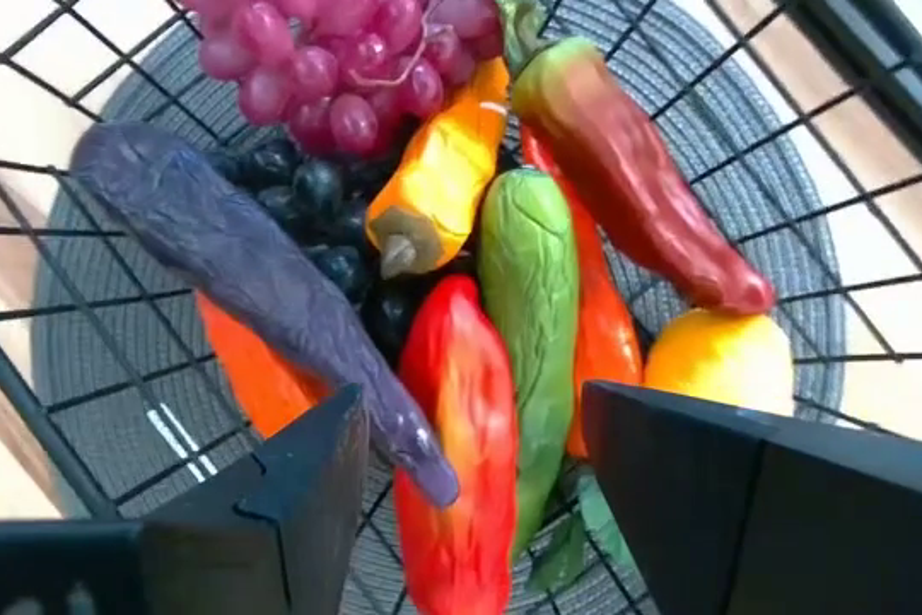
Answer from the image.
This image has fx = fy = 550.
Question: Are the gripper and the purple eggplant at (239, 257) aligned to within 3.3 centimeters? Return a boolean.
Answer: False

Question: How far forward of the tool tip is the purple eggplant, along the tool axis?
Answer: Approx. 7 centimeters.

